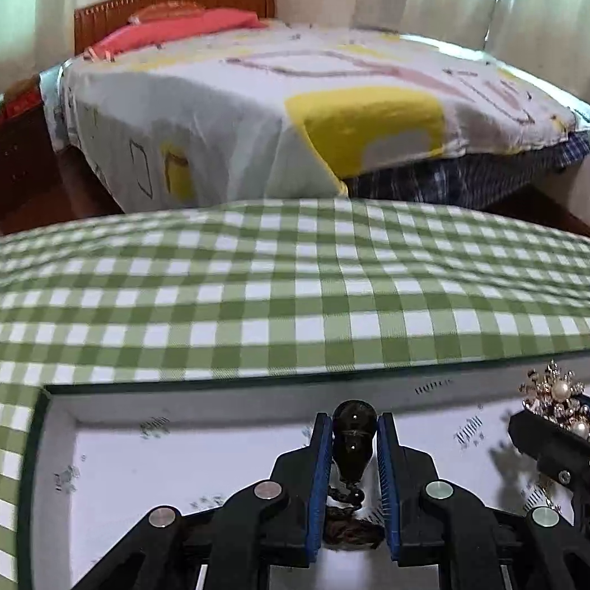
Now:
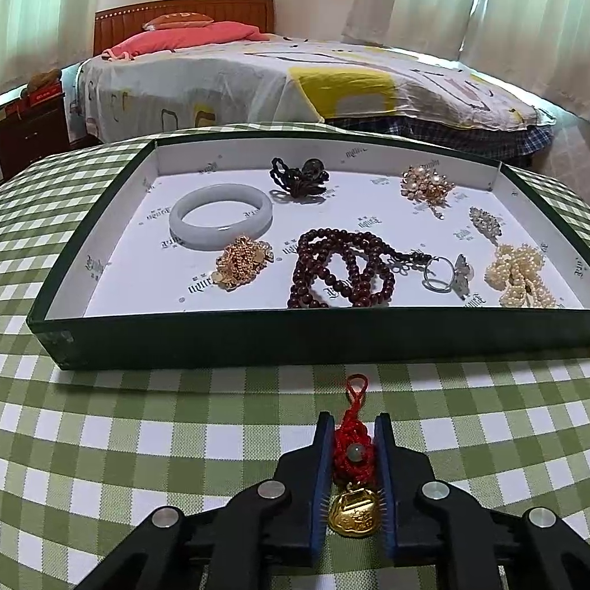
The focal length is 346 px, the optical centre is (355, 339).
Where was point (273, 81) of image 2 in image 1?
[261, 125]
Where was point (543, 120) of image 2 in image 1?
[580, 124]
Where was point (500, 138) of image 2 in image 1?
[542, 152]
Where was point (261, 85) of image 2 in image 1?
[243, 132]
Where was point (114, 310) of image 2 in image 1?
out of view
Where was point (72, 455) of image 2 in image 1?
out of view
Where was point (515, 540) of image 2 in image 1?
on the gripper
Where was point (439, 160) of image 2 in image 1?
[561, 365]
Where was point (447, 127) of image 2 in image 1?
[496, 156]
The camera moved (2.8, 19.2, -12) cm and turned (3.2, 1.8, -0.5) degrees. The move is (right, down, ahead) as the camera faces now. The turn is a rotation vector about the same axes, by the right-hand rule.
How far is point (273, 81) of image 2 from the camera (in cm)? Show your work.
In image 1: (261, 125)
Lens distortion: too large to triangulate
Estimated depth ≈ 37.3 cm
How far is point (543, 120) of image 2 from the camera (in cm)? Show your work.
In image 1: (580, 124)
Lens distortion: too large to triangulate
Estimated depth ≈ 112.3 cm
